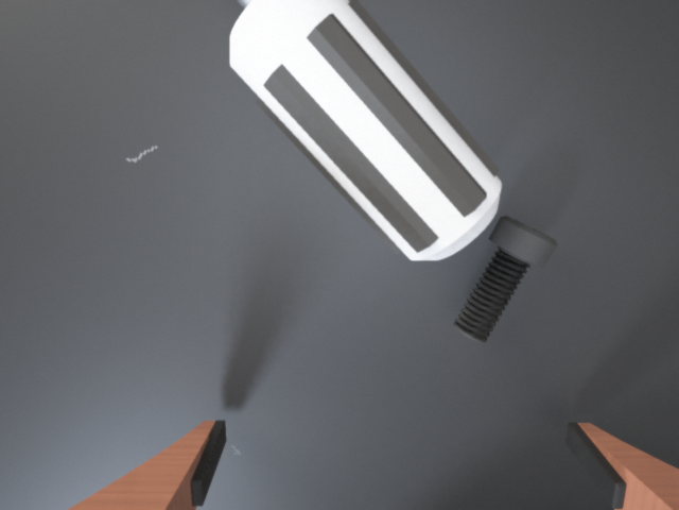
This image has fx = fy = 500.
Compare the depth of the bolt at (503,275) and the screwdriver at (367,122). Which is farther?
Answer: bolt
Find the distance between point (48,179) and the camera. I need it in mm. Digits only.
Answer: 106
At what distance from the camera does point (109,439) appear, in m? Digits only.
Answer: 0.122
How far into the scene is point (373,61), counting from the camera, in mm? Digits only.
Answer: 80
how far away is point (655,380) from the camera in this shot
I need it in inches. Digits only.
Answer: 4.6
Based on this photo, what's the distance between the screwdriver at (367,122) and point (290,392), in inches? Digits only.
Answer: 2.7
